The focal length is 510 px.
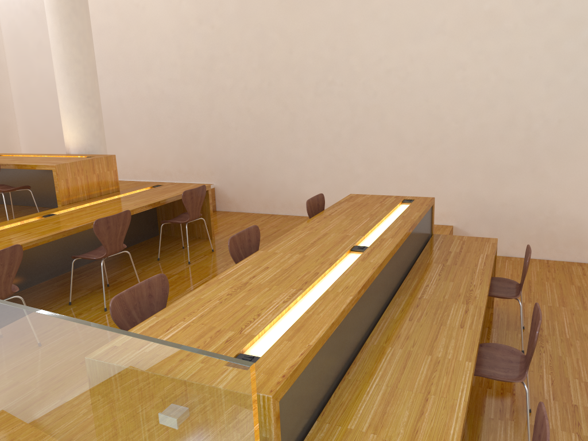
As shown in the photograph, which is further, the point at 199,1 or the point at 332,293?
the point at 199,1

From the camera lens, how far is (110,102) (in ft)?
24.1

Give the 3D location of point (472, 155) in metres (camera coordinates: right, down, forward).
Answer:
(1.93, -0.71, 5.53)

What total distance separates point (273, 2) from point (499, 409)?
197 inches

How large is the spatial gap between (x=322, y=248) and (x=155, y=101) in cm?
483

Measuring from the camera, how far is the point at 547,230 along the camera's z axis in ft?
17.7

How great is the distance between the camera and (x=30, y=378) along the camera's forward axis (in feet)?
6.53

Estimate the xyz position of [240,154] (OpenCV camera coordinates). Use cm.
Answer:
(-71, -86, 669)

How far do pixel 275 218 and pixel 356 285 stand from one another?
13.3 feet

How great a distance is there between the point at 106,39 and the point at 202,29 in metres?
1.59

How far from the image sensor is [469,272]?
3458mm

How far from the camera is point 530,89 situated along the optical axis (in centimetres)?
516

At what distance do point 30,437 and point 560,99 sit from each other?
5213mm

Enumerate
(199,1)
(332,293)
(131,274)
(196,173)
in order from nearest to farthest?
(332,293) < (131,274) < (199,1) < (196,173)

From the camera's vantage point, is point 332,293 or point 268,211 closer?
point 332,293

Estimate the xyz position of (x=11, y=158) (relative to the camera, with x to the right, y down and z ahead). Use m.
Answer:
(-2.92, -0.64, 5.27)

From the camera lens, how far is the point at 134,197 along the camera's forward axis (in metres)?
4.93

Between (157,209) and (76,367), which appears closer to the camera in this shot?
(76,367)

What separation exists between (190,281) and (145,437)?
2.66 meters

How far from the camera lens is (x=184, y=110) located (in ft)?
22.6

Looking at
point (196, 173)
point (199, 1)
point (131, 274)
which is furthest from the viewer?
point (196, 173)

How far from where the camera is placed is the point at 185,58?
6.68m

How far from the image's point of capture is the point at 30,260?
4344 millimetres
